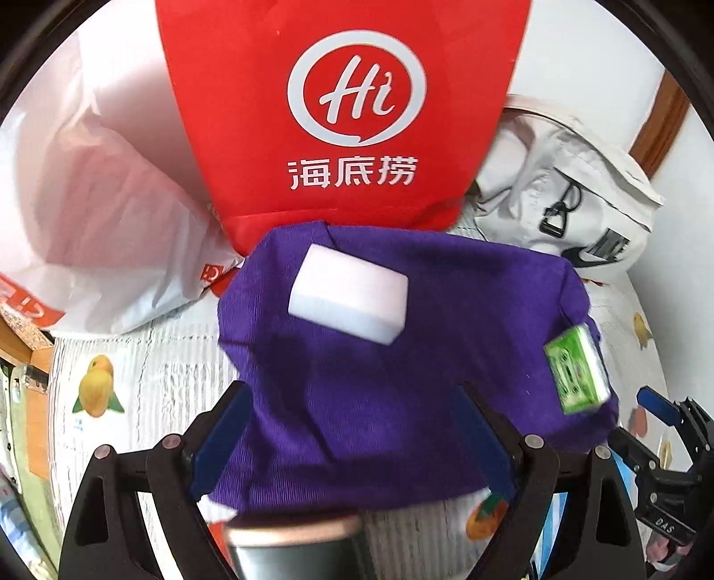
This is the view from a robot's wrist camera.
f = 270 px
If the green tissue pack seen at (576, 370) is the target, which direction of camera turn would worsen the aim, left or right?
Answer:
left
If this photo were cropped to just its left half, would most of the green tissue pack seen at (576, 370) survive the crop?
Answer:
no
